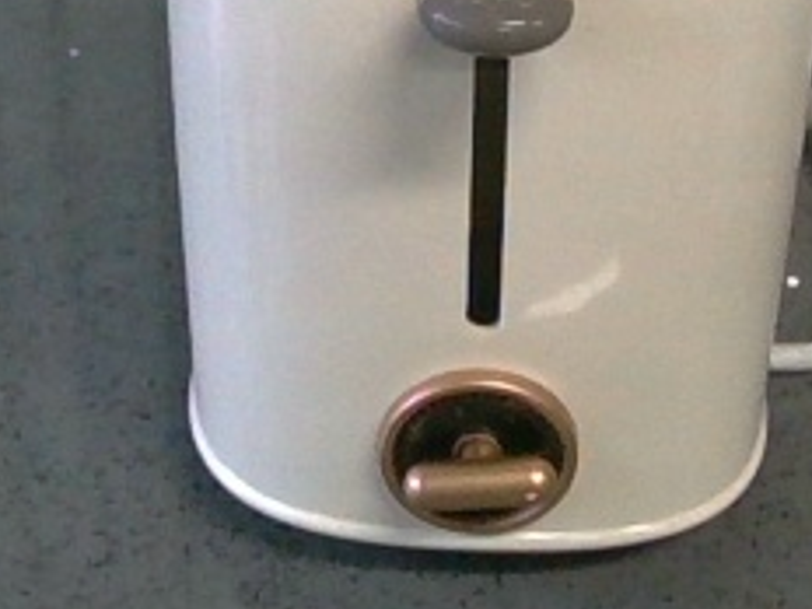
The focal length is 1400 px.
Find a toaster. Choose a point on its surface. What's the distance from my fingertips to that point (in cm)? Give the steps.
Where the fingertips would meet: at (496, 486), depth ~ 10.2 cm
Toaster: at (495, 5), depth ~ 20.6 cm
Forward = object depth - fingertip depth = 20.6 - 10.2 = 10.4 cm
Right of the fingertips ~ 0.9 cm
Down from the fingertips ~ -4.9 cm
Distance = sqrt(forward**2 + right**2 + down**2) = sqrt(10.4**2 + 0.9**2 + (-4.9)**2) = 11.5 cm
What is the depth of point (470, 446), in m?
0.268
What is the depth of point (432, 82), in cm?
23.4
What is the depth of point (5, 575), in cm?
30.1
